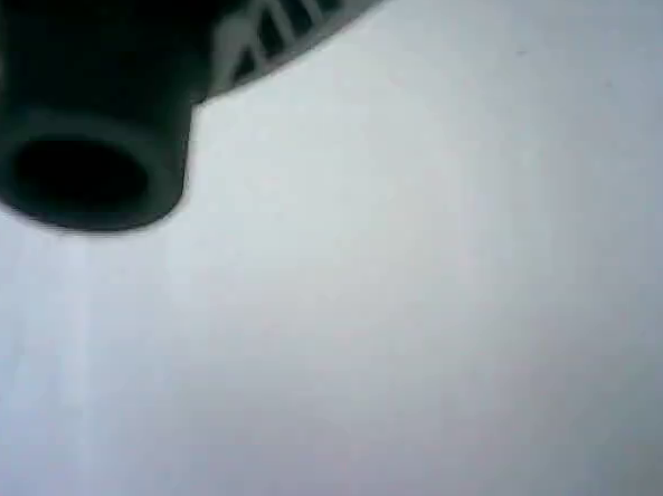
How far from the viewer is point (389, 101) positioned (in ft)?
0.646

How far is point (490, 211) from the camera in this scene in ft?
0.674

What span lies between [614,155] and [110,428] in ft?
0.819

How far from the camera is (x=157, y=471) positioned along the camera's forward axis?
9.56 inches

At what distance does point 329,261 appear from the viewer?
8.42 inches

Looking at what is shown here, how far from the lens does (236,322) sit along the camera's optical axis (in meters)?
0.223

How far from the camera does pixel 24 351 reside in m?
0.231

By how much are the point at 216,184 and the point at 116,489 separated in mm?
158

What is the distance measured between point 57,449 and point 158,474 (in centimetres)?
4.9

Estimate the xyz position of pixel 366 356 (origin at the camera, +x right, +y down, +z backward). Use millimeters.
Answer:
(15, 49, -224)

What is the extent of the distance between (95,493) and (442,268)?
7.79 inches

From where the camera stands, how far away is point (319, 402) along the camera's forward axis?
9.06 inches

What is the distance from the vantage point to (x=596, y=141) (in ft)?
0.645

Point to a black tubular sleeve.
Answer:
[88, 148]

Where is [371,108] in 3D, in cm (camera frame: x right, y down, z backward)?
(1.6, -5.5, -19.8)
